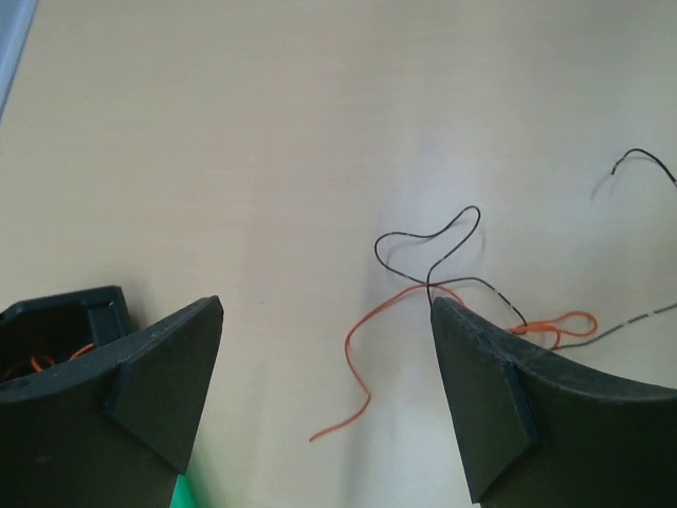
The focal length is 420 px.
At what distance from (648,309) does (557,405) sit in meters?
0.222

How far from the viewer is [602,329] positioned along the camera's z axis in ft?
0.791

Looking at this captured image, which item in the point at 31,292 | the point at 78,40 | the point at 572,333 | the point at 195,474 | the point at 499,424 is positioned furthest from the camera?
the point at 78,40

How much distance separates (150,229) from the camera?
358 mm

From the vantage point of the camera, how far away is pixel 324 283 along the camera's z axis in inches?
11.81

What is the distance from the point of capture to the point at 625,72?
266 millimetres

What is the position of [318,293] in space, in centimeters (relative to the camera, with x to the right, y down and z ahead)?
(-1.6, 2.4, 29.9)

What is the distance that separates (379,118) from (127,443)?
0.279 metres

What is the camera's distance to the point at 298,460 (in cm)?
28.0

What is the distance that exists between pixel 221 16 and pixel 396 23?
171 mm

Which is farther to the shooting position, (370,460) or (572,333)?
(370,460)

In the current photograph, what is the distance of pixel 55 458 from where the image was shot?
0.066m

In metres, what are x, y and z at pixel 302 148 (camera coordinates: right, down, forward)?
(-0.031, -0.088, 0.328)

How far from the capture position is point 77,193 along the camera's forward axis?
0.395 metres

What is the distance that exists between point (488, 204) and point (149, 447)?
0.243 metres

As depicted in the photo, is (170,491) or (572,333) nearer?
(170,491)

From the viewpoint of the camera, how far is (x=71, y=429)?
0.069 metres

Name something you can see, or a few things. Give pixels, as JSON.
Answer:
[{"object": "orange cable", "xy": [348, 347]}, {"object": "black cable", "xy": [413, 235]}]
